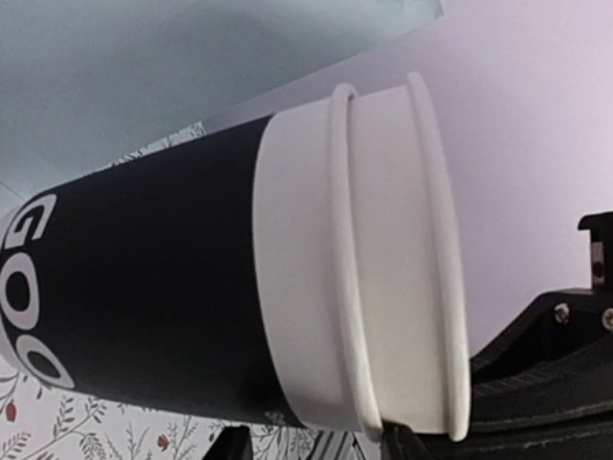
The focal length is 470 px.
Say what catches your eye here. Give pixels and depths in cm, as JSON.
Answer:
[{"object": "pale blue bag", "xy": [154, 24], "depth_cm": 17.7}]

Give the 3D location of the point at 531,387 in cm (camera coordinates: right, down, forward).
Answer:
(5.0, 3.6, 9.2)

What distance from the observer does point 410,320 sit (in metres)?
0.073

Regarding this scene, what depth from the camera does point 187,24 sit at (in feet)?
0.586

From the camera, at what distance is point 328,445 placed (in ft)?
1.772

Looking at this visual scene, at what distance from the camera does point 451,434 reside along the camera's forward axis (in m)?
0.079

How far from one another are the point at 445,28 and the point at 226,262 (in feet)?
1.547

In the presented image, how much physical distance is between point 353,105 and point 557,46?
0.463m

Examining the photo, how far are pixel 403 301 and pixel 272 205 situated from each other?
1.12 inches

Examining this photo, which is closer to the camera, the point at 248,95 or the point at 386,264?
the point at 386,264

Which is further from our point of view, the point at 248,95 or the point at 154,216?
the point at 248,95

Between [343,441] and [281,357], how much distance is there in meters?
0.568

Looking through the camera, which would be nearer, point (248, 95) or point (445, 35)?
point (248, 95)

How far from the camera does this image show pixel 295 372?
0.083 metres

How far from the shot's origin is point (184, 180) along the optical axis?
0.097 m

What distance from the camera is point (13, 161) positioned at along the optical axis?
9.31 inches

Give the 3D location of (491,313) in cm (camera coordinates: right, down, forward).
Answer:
(22.0, 10.1, 52.4)

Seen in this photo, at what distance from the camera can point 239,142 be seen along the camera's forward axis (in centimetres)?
9.8
